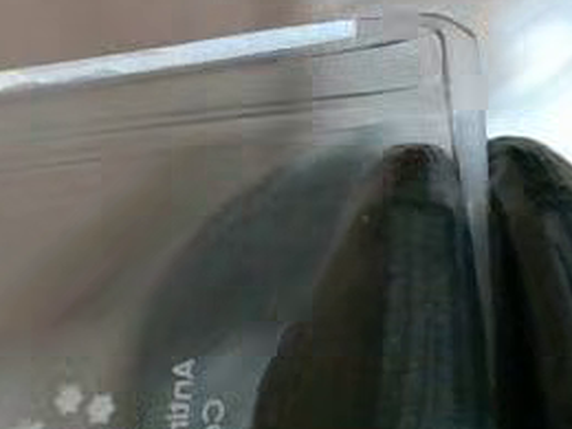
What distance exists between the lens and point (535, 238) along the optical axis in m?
0.074

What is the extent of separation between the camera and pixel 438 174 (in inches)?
3.19

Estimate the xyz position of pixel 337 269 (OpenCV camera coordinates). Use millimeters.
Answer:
(4, 4, 73)

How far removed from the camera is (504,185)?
0.082 metres

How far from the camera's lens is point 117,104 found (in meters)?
0.125

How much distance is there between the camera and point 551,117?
82.5 centimetres

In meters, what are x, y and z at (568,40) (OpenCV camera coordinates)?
(0.281, -0.172, 0.850)

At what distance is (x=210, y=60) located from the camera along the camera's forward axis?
0.123 meters

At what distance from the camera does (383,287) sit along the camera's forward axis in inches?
2.69

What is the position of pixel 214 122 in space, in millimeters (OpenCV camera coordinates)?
(-10, -13, 122)

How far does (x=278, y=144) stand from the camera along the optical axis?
119mm

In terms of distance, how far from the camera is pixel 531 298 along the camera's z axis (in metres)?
0.070
